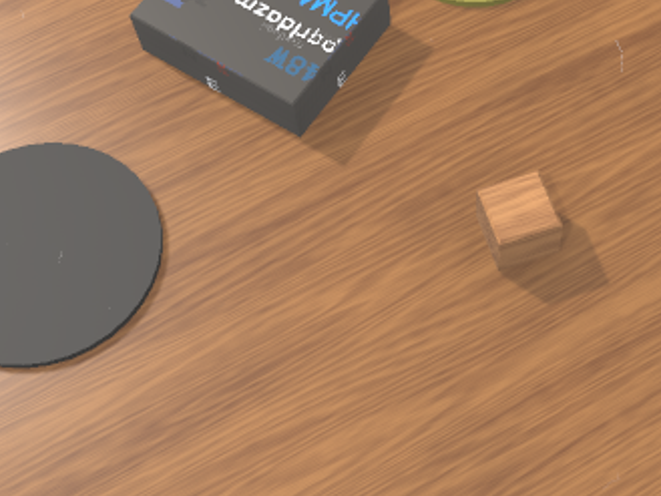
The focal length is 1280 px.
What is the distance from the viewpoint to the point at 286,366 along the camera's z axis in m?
0.533

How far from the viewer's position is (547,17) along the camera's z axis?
1.959 ft

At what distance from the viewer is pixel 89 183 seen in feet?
1.890

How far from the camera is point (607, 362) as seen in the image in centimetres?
51.9

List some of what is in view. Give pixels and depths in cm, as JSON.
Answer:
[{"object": "coaster", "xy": [37, 256], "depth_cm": 56.3}, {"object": "box", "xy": [262, 21], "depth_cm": 57.6}, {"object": "block", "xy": [519, 219], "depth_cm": 52.1}]

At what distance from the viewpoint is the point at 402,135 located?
22.69 inches

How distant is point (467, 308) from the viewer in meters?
0.536

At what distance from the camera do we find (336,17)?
0.574 meters
